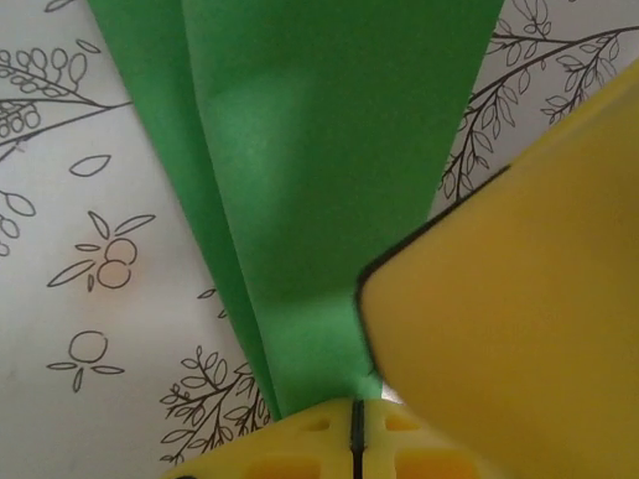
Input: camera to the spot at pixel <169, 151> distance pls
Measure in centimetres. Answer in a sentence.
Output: It's 8.7 centimetres away.
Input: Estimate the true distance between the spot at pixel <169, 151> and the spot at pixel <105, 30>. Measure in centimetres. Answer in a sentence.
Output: The distance is about 2.3 centimetres.
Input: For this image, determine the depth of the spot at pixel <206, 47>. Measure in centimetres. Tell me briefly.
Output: Roughly 8.5 centimetres from the viewpoint.
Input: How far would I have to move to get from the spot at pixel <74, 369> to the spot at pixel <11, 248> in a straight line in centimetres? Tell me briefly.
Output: Roughly 2.2 centimetres in a straight line.
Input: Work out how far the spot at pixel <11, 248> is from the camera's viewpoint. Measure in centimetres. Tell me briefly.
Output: Somewhere near 8.1 centimetres.
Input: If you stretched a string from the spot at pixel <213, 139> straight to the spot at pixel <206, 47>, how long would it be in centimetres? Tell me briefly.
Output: Approximately 1.6 centimetres.
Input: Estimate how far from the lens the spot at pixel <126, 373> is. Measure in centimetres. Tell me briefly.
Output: About 8.5 centimetres from the camera.
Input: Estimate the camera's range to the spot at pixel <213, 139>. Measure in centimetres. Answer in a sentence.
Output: It's roughly 8.6 centimetres from the lens.
